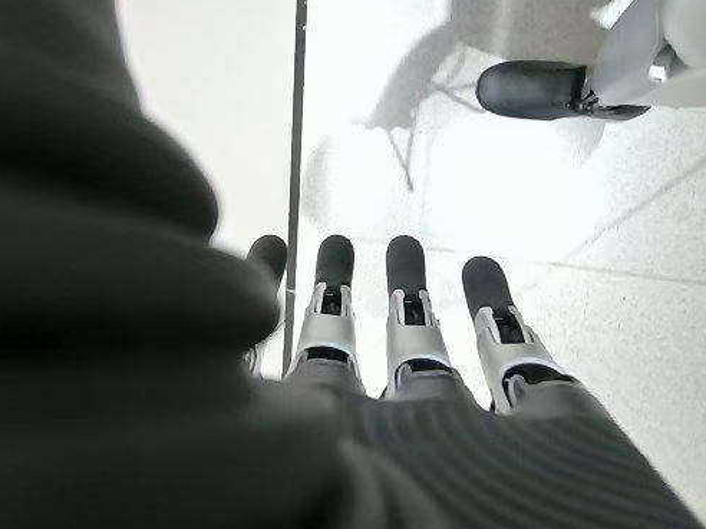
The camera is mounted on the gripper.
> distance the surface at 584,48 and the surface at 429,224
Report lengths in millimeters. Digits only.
272
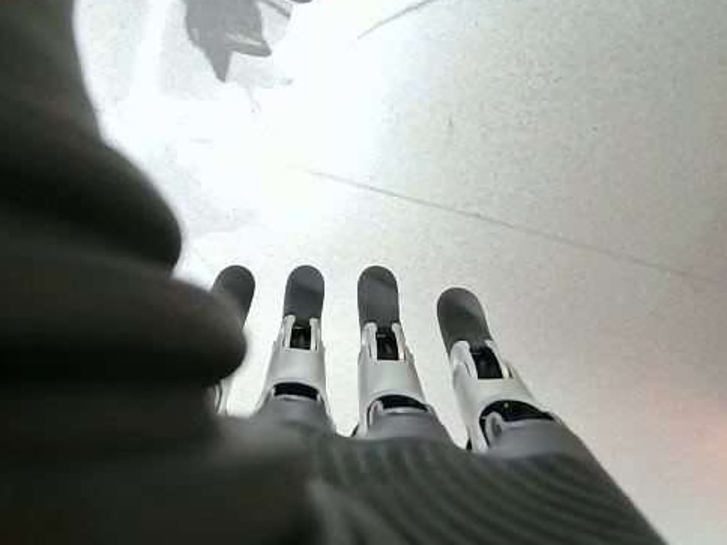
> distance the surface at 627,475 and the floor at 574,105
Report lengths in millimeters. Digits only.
643
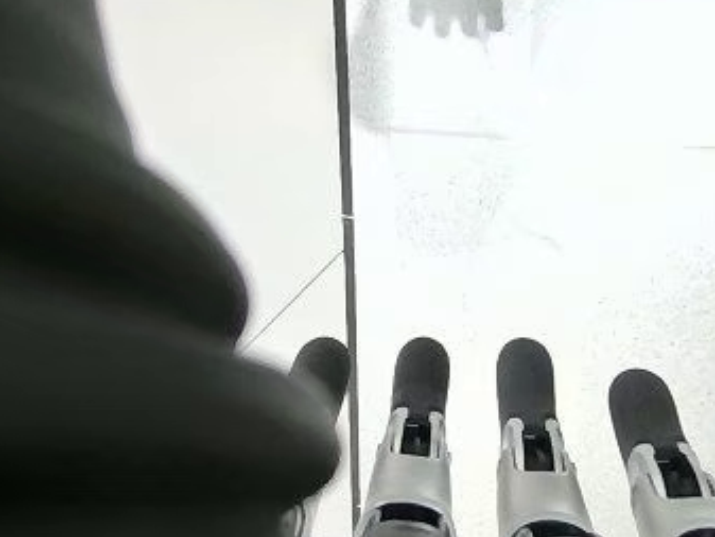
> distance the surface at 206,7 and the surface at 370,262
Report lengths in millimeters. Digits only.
336
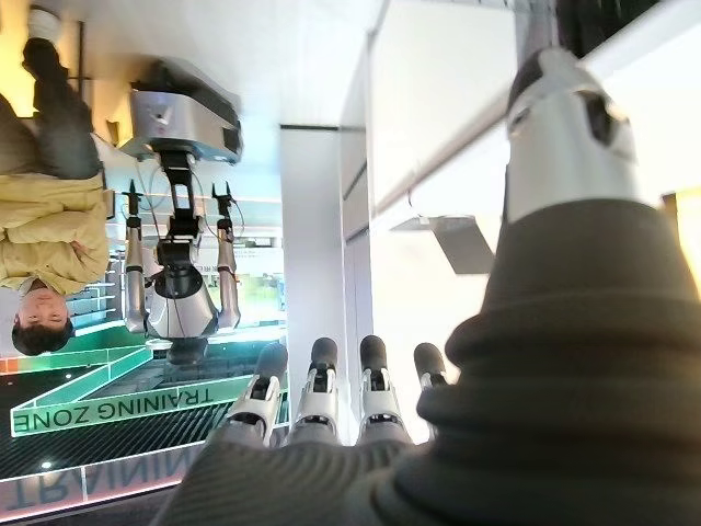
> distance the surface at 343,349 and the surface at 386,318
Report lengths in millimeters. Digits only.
773
